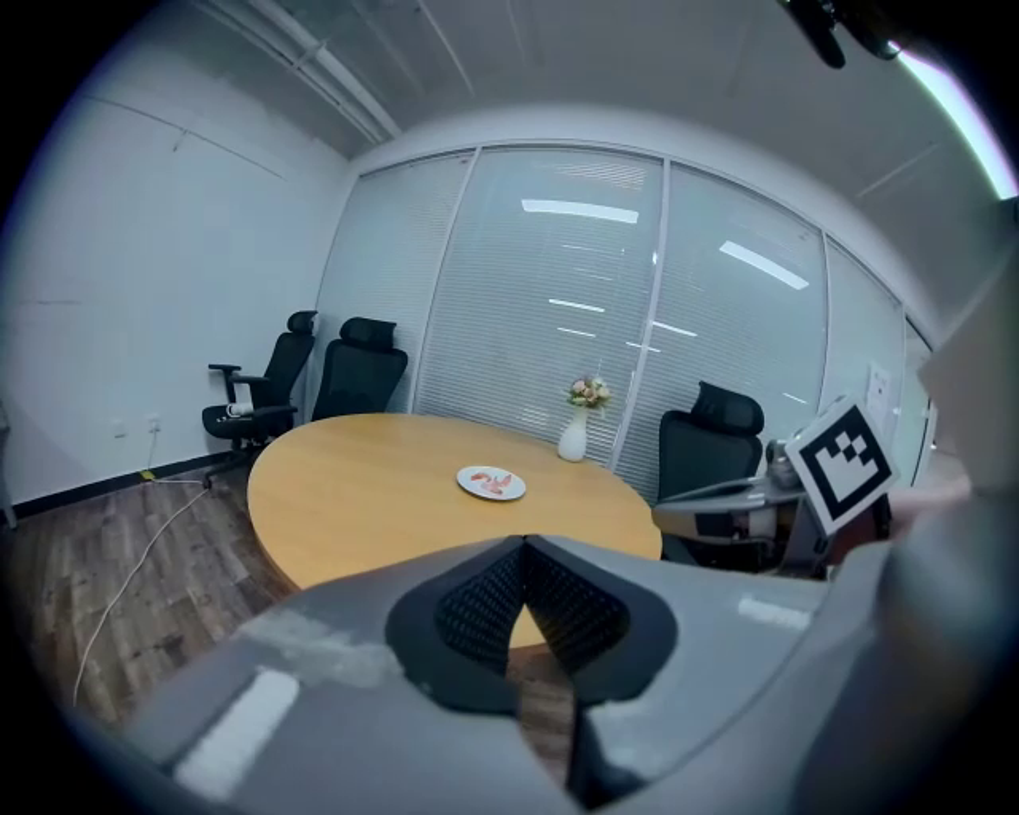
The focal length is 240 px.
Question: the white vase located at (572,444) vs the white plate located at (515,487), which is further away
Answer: the white vase

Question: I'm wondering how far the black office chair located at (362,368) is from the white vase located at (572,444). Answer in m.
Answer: 1.115 m

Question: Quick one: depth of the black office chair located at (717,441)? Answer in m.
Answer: 0.764 m

